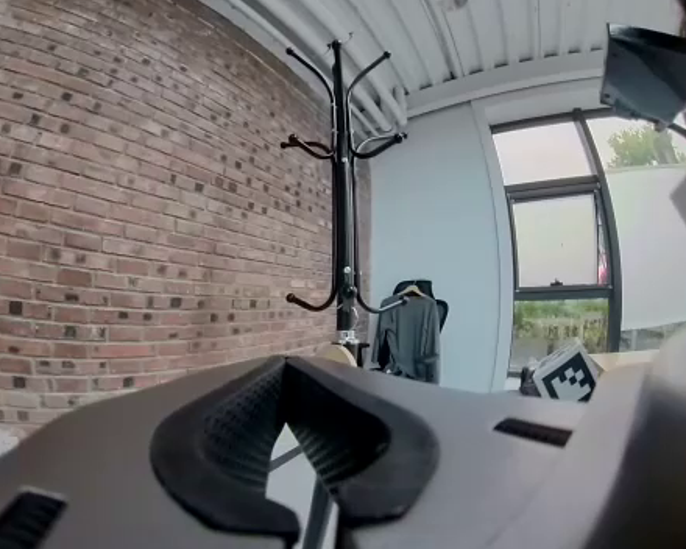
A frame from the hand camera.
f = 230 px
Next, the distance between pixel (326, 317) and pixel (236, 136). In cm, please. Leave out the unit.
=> 125.6
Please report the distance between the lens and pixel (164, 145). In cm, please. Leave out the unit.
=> 63.2
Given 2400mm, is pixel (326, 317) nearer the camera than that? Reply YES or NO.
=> YES
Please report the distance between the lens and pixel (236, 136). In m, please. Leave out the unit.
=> 0.919
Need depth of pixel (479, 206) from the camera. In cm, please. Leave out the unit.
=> 184.0
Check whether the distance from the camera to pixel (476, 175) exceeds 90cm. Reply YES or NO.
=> YES
